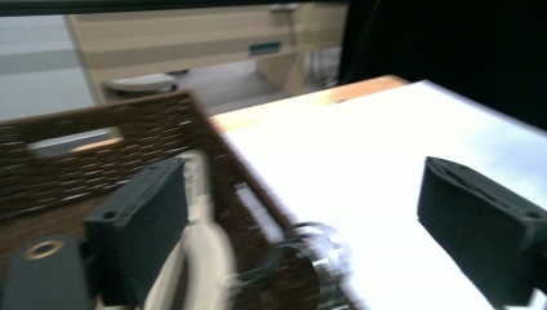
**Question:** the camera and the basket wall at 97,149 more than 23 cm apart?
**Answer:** Yes.

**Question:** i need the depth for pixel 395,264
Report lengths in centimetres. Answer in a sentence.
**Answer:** From the lens, pixel 395,264 is about 30.4 cm away.

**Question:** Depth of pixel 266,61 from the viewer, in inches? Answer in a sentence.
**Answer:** Relative to the camera, pixel 266,61 sits at a depth of 82.6 in.

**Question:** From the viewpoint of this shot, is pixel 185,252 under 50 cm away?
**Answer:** Yes.

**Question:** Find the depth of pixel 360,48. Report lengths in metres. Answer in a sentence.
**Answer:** The distance from the camera to pixel 360,48 is 1.463 m.

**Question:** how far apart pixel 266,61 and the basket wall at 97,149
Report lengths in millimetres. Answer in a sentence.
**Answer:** The basket wall at 97,149 lies at a distance from pixel 266,61 of about 1912 mm.

